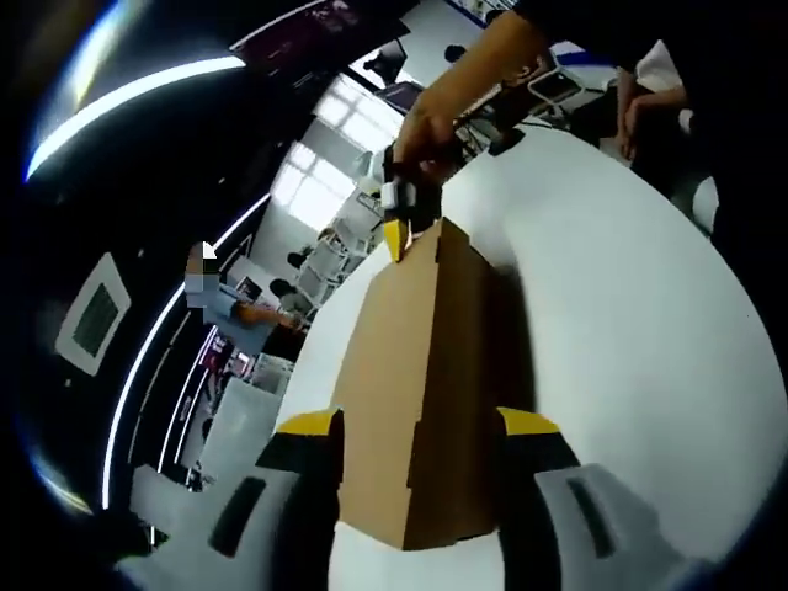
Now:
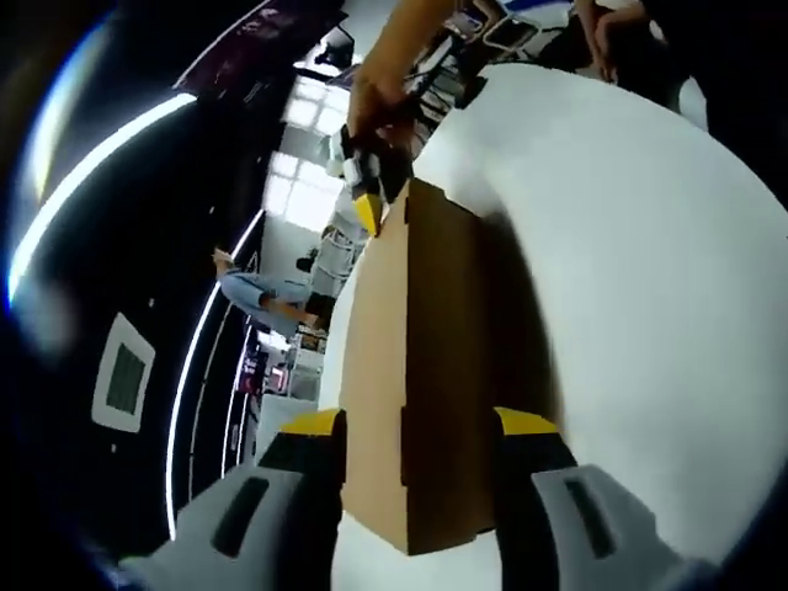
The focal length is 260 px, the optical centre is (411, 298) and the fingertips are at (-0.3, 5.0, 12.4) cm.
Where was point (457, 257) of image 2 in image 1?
[470, 300]
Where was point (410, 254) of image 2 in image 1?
[438, 291]
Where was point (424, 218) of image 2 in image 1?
[451, 260]
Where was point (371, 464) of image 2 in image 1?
[374, 466]
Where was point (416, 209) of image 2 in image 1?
[446, 251]
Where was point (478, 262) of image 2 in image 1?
[485, 306]
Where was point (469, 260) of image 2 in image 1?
[479, 303]
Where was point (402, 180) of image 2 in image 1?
[431, 215]
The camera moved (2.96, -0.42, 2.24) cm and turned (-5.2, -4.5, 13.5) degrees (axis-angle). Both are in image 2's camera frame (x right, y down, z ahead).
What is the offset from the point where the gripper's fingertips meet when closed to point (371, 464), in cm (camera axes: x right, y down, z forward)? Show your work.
In image 1: (374, 466)
Lens distortion: too large to triangulate
Depth by eye ≈ 13.9 cm
Right of the camera ≈ -2.6 cm
Down from the camera ≈ 10.6 cm
Offset = (right, down, depth) - fingertips = (-2.6, 10.6, 13.9) - (-0.3, 5.0, 12.4) = (-2.3, 5.6, 1.5) cm
Is that point where the fingertips would close? no
